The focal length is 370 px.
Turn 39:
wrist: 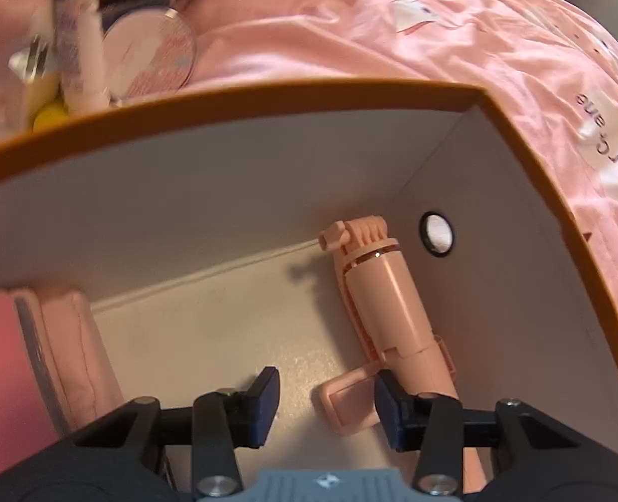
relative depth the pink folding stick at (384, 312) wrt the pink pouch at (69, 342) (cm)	3.3
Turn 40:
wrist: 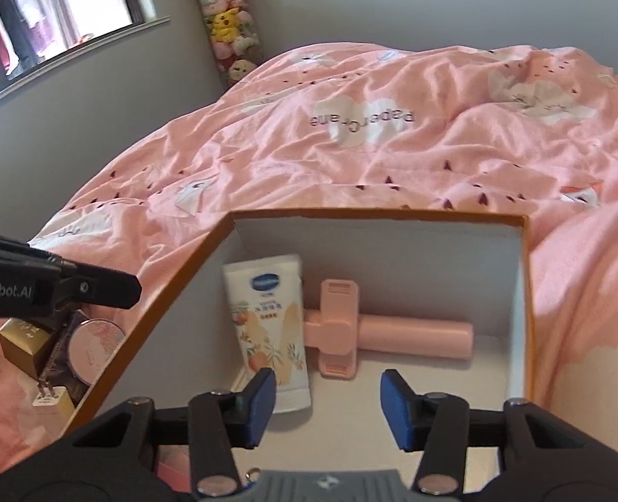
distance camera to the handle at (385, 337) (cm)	27.2
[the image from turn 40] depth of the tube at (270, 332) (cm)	26.7
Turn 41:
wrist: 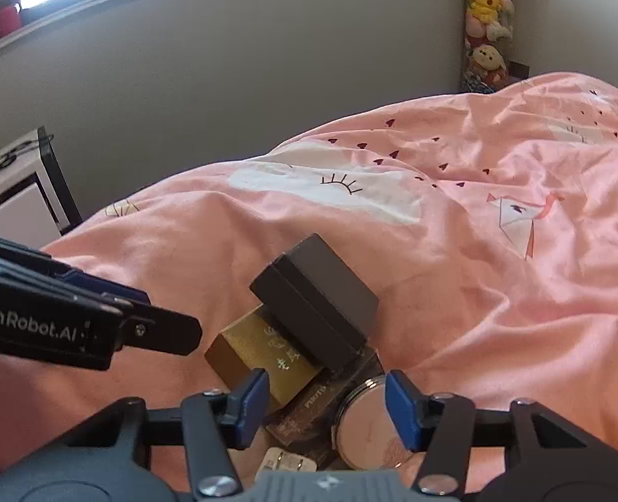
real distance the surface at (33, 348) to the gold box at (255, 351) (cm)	15.0
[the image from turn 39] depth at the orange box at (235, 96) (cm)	9.2
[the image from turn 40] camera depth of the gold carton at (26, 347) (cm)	29.4
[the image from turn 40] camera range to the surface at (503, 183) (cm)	38.1
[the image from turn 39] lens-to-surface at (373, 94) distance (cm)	11.2
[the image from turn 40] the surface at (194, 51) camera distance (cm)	186.6
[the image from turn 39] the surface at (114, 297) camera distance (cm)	16.3
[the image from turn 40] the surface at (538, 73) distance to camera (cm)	61.1
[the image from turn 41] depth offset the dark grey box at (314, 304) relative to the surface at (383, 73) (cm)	-138.9
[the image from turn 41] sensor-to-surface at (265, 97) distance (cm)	137.8
